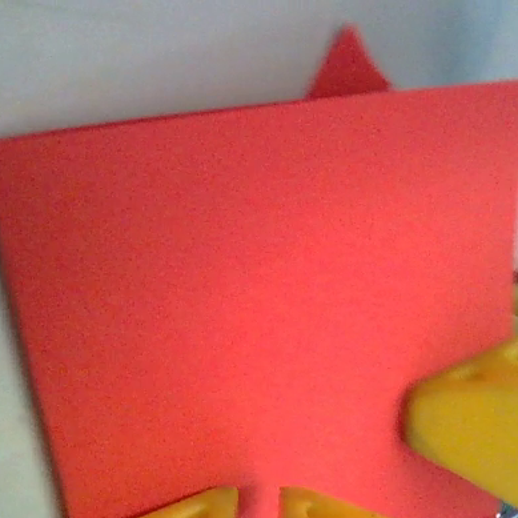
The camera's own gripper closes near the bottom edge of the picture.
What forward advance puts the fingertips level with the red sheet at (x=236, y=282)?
around 0.2 inches
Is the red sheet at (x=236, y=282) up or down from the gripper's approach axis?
up
